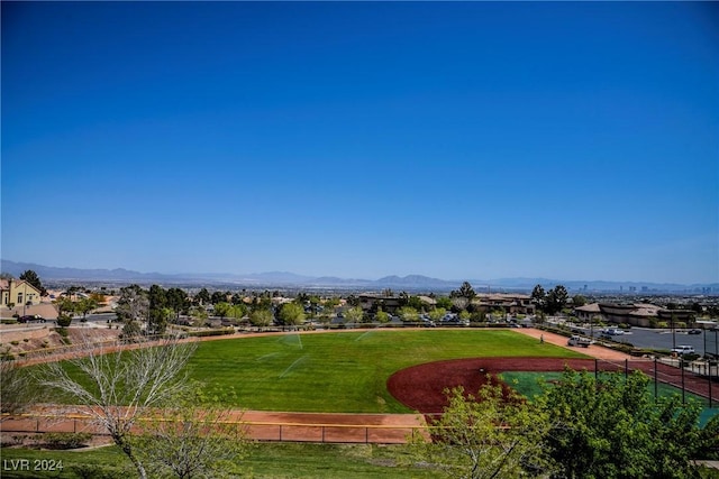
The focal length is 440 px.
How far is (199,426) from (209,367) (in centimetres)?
3196

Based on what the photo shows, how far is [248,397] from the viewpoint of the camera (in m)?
33.7

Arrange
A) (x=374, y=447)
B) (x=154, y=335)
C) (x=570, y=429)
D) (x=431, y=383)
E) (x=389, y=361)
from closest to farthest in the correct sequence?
(x=570, y=429) < (x=374, y=447) < (x=431, y=383) < (x=389, y=361) < (x=154, y=335)

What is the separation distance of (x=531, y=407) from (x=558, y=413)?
1.69 metres

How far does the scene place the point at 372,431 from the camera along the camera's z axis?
2683cm

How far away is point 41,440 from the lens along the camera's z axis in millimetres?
23594

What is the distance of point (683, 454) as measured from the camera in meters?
13.0

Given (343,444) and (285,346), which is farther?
(285,346)

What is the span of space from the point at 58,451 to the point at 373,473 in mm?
15588

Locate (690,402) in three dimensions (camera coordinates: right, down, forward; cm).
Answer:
(1074, 529, 1437)

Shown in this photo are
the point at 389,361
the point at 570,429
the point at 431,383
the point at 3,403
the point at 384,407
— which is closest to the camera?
the point at 570,429

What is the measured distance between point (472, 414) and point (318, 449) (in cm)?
1329

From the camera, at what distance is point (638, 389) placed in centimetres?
1483

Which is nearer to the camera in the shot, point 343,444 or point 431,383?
point 343,444

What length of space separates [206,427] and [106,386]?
6.57m

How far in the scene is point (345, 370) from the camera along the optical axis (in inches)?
1704

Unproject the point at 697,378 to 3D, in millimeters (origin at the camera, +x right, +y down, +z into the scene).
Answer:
(31584, 13033, 41406)

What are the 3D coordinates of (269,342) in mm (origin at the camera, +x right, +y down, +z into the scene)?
(-12701, 14515, 62156)

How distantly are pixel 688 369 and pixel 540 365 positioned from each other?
14.6 metres

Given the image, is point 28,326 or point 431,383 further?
point 28,326

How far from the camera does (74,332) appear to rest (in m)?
60.3

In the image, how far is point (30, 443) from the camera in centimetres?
2316

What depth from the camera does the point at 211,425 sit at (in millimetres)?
14648
